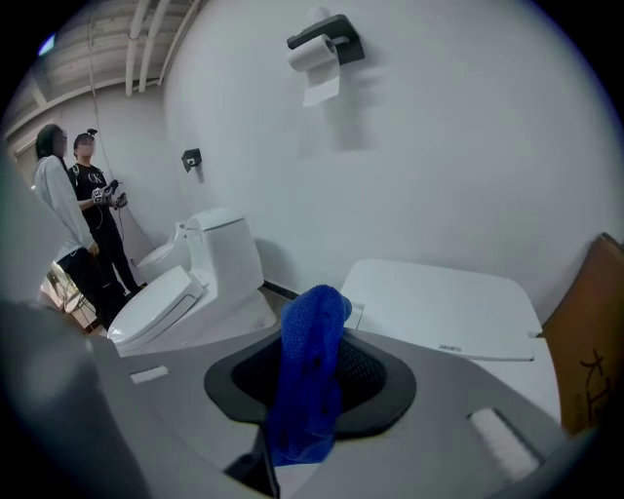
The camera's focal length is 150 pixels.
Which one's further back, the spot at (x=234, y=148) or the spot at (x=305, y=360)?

spot at (x=234, y=148)

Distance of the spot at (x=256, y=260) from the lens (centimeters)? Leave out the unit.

59.4

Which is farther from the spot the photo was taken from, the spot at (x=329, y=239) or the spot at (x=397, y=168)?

spot at (x=329, y=239)

